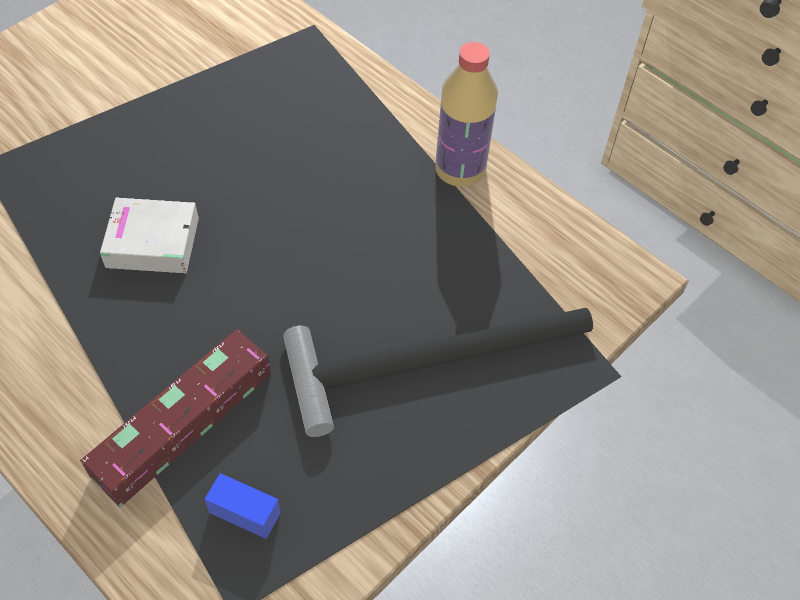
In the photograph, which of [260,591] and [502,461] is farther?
[502,461]

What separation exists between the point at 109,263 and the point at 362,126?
33.4 cm

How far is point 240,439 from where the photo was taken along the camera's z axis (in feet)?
3.083

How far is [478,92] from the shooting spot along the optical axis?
1007mm

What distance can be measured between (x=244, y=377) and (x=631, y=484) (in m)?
1.013

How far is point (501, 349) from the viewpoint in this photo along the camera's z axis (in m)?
0.987

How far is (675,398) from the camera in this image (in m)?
1.842

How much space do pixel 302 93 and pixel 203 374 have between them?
41.5 cm

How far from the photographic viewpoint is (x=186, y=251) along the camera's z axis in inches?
40.67

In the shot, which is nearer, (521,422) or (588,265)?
(521,422)

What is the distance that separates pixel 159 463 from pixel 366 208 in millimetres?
364

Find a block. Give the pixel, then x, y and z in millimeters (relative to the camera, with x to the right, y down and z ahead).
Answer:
(243, 505), at (-137, 180, 869)

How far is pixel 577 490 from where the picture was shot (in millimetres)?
1736

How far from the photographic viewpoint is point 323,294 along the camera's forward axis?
3.387 ft

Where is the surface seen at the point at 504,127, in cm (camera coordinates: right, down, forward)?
(23.2, -38.4, 220.2)

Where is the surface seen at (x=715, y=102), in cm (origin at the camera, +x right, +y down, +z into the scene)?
(57.3, -35.9, 179.9)

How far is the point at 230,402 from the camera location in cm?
94.5

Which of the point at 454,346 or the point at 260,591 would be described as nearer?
the point at 260,591
